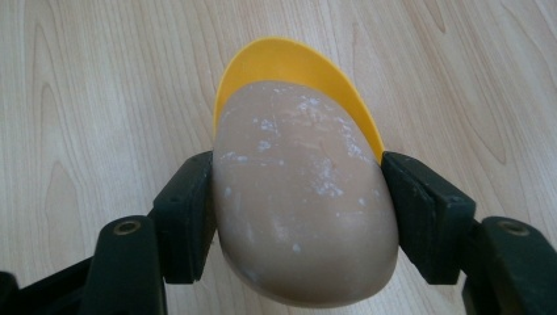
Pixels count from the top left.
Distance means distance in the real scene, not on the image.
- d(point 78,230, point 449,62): 0.275m
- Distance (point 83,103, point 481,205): 0.276m
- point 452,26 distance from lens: 0.201m
